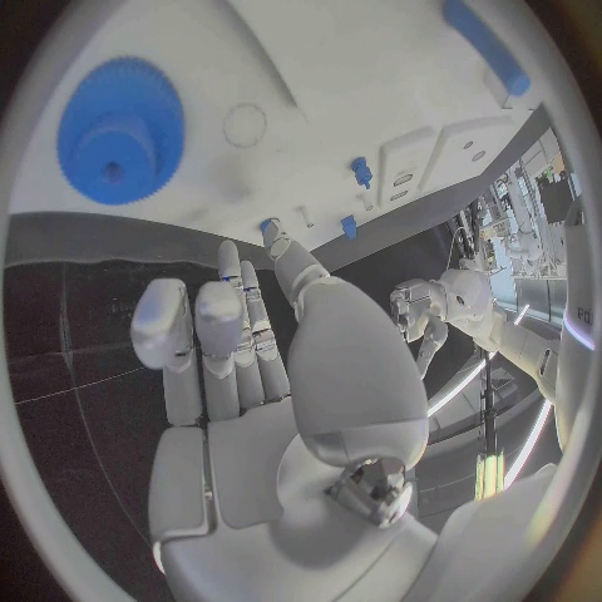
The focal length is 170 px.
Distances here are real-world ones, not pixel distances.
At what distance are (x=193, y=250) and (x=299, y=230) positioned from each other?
134 millimetres

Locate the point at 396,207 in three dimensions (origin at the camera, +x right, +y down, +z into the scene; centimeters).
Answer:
(16.9, -12.5, 23.6)

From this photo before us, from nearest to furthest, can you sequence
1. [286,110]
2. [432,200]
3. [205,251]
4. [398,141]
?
[286,110]
[398,141]
[205,251]
[432,200]

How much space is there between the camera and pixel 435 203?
262 millimetres

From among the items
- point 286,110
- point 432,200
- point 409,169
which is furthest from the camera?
point 432,200

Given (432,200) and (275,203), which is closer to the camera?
(275,203)

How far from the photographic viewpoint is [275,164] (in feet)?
0.33

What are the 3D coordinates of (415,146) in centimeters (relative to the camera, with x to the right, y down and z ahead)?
(10.2, -10.5, 9.8)

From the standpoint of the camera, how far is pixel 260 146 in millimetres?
83

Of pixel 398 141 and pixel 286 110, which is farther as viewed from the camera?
pixel 398 141

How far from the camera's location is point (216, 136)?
0.07 meters

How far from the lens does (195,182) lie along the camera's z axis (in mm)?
86

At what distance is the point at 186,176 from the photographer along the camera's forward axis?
7.8 cm

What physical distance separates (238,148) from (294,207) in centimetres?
8.9

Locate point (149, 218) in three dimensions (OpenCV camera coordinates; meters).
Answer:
(-0.105, -0.048, 0.090)

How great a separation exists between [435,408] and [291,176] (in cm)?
297.5

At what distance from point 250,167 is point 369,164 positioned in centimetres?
10.5

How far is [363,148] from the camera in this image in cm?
10.5

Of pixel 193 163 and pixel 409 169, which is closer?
pixel 193 163

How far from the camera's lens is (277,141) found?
0.275 ft

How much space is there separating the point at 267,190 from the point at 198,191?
0.05m

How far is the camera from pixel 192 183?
0.281 feet

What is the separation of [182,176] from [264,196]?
6.8 centimetres
